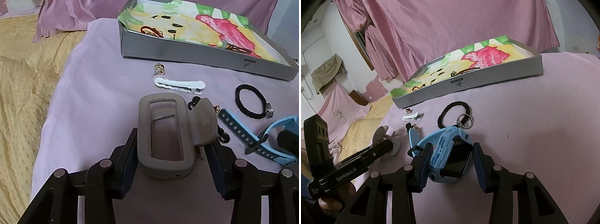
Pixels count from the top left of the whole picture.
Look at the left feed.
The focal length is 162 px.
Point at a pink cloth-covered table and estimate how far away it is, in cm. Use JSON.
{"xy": [92, 105], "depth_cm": 13.8}
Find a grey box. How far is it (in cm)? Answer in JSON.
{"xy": [202, 58], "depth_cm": 21.3}
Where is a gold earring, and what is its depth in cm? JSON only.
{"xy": [159, 68], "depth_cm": 19.3}
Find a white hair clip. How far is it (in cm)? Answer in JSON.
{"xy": [180, 84], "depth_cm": 18.0}
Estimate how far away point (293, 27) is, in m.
1.031
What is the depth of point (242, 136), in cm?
15.0
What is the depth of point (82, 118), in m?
0.126
